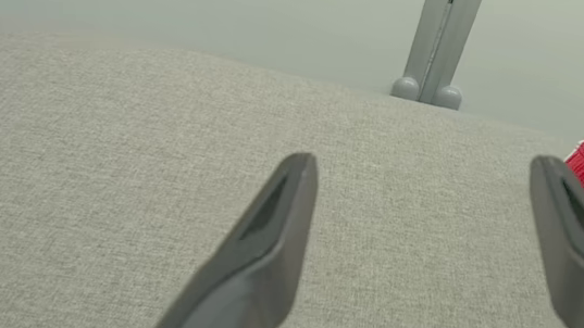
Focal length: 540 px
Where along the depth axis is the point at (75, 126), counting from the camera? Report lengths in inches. 13.4 in
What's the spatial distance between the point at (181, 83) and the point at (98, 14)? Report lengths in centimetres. 42.6 cm
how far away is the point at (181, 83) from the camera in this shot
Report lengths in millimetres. 407 mm
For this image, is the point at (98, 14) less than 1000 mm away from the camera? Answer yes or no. yes
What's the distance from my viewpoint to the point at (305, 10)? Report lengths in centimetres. 72.8 cm
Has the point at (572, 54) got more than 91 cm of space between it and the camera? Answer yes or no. no
